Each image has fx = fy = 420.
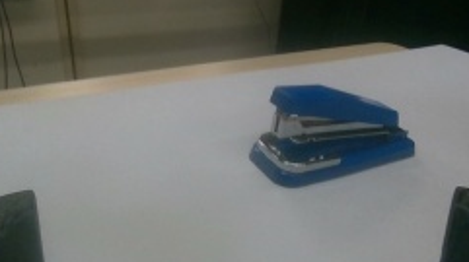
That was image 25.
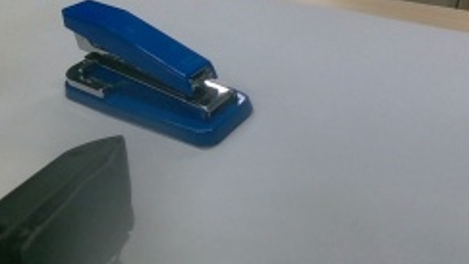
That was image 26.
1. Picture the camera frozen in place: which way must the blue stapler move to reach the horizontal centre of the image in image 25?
left
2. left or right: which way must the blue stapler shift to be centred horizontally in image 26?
right
